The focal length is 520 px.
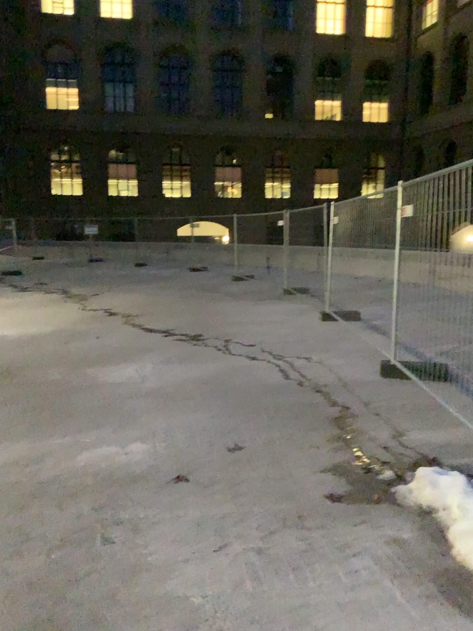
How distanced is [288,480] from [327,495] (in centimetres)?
28

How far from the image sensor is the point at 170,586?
2.18 metres

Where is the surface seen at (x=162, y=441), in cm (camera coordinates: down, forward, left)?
(95, 373, 52)

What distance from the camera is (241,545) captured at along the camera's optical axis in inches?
97.1

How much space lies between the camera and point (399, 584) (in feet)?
7.16

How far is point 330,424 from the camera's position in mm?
4066

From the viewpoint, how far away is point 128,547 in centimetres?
245

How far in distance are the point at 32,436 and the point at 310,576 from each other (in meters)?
2.42

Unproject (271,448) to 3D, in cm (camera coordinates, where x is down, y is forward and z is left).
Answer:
(97, 360, -25)

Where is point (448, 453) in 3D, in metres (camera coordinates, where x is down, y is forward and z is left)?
(0.96, 3.45, -1.41)

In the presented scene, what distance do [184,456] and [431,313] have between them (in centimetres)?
231

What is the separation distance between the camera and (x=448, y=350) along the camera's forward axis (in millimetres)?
4117

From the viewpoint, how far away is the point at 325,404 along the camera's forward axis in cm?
453

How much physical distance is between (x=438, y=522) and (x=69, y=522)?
186 centimetres

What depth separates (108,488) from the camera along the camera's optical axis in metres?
3.02

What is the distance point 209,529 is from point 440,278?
2768 millimetres

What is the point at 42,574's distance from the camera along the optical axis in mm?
2246
